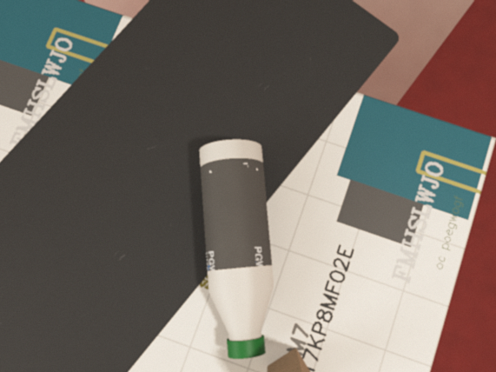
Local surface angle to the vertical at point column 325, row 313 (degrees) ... 90
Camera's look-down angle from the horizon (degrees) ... 78
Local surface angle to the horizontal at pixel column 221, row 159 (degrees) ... 12
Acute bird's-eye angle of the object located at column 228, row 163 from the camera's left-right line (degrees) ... 85
